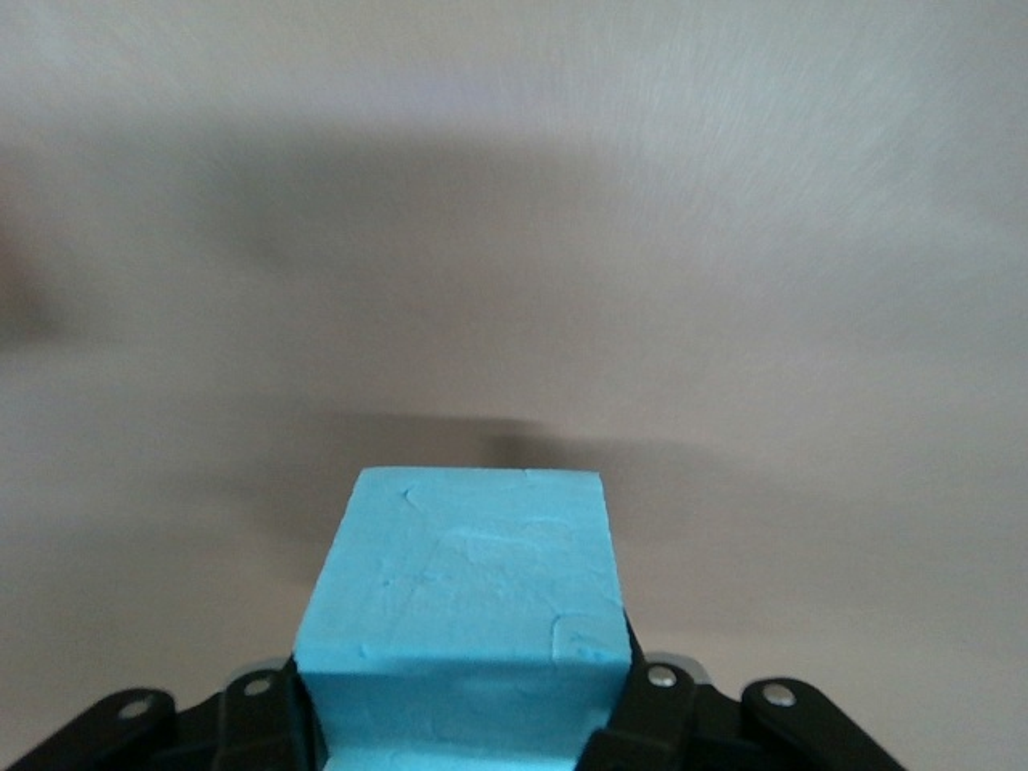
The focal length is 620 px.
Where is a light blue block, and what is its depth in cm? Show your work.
Pixel: (461, 641)
Edges: (304, 619), (624, 619)
Apparent size = 624 - 304 = 320 px
True size ≈ 6.0 cm
Depth = focal length × true size / apparent size = 620 × 6.0 / 320 = 11.6 cm
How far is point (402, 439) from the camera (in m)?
0.20
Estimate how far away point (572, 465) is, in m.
0.20
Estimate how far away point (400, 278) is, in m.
0.19
